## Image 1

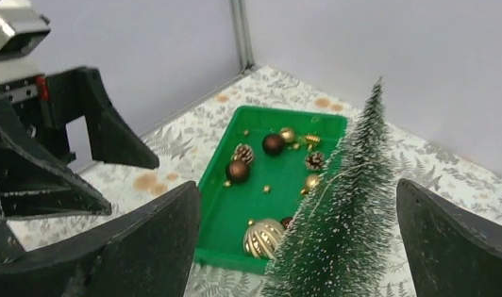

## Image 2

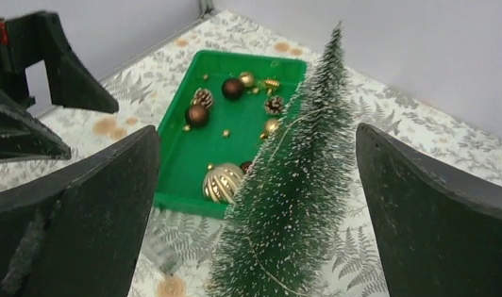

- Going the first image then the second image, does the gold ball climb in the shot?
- yes
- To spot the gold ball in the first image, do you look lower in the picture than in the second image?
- yes
